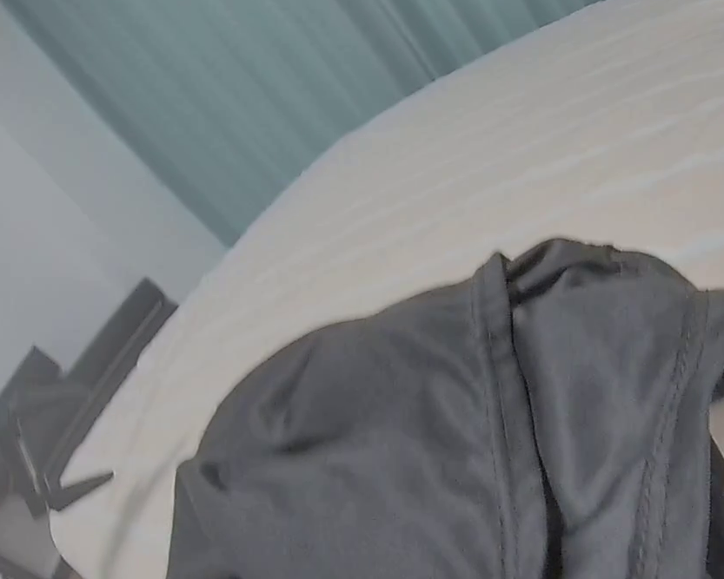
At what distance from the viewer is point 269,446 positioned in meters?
0.203

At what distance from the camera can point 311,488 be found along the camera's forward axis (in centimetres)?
17.0

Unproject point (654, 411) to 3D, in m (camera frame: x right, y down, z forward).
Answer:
(0.083, 0.033, 0.108)

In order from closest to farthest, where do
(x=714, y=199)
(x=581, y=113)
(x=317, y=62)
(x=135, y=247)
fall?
(x=714, y=199) → (x=581, y=113) → (x=317, y=62) → (x=135, y=247)

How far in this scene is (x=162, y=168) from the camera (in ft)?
8.399

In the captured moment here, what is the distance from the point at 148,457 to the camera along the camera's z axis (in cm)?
50.0

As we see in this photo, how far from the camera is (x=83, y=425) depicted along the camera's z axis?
6.528 feet

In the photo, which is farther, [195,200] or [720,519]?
[195,200]

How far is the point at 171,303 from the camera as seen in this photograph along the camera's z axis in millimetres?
2490

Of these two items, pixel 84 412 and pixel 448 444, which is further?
pixel 84 412

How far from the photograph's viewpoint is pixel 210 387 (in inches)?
19.52

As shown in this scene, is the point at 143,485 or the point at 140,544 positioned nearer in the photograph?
the point at 140,544

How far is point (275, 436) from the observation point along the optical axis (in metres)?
0.204

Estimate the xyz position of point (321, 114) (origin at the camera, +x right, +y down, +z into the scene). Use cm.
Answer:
(-19.3, -75.5, 199.4)

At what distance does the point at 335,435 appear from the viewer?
18.7cm

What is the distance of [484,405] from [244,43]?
2130mm

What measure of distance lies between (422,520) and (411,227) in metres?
0.322

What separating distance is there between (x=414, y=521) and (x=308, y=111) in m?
2.074

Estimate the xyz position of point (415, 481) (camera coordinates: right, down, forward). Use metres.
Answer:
(0.016, 0.065, 0.144)

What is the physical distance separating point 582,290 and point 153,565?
1.208ft

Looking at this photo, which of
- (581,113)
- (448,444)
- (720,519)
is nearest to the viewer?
(720,519)

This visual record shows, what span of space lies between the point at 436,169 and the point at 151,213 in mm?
2386

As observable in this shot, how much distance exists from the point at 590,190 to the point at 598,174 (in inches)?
0.80
